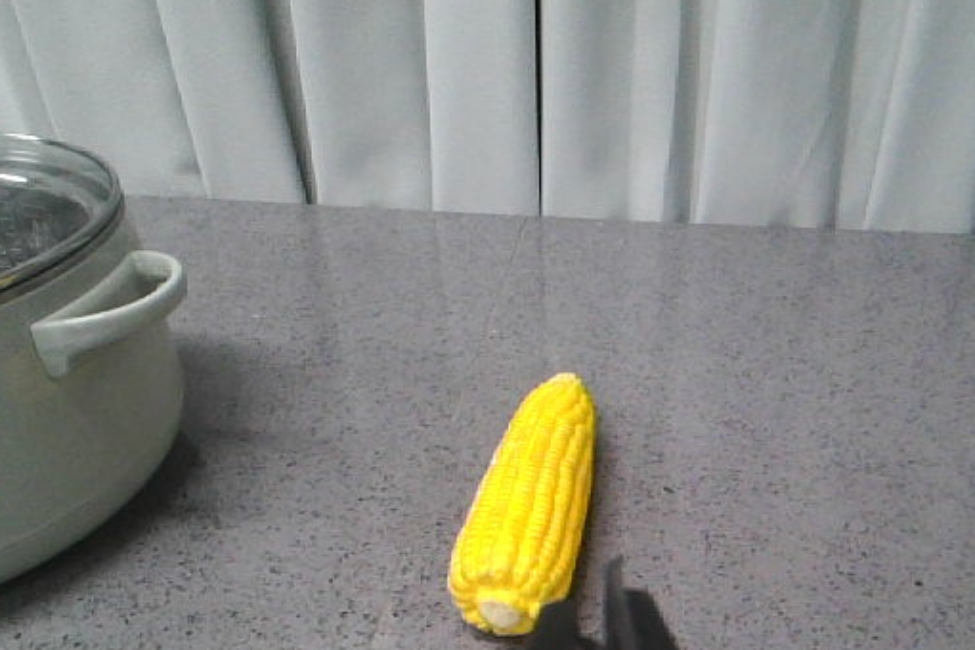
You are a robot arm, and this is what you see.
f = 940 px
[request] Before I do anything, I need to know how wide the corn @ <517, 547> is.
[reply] 4.8 centimeters
